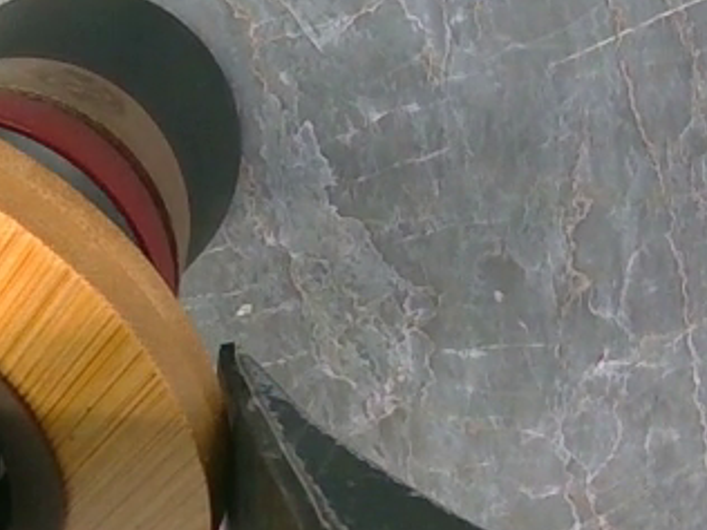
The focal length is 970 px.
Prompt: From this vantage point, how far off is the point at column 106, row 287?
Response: approximately 10.9 centimetres

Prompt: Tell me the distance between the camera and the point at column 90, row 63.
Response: approximately 21.6 centimetres

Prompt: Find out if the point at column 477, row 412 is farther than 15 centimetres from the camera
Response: yes

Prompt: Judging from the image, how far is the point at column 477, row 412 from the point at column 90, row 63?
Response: approximately 16.7 centimetres

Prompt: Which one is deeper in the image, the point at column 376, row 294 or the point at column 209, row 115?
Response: the point at column 376, row 294

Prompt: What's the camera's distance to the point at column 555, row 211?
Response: approximately 29.6 centimetres

